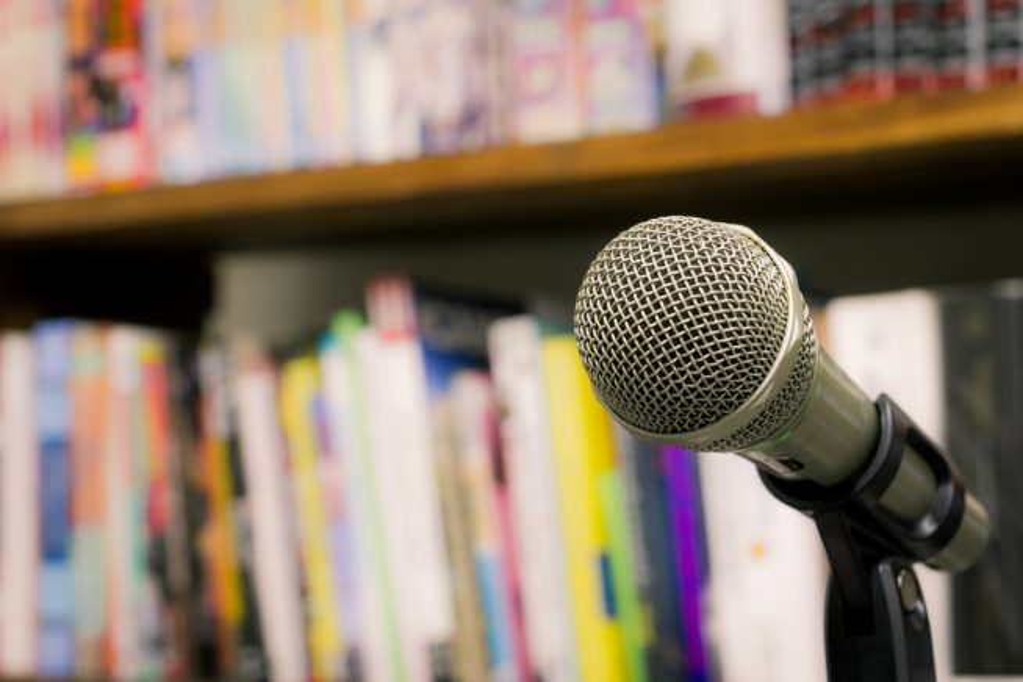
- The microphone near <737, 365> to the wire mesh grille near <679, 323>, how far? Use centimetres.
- 1.6 cm
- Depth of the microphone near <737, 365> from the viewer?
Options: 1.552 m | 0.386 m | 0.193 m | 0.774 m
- 0.386 m
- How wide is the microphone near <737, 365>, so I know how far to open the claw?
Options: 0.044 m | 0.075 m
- 0.044 m
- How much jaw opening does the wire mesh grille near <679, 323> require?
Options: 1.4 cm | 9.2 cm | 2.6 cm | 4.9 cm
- 4.9 cm
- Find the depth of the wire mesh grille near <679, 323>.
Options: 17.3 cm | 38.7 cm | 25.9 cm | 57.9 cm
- 38.7 cm
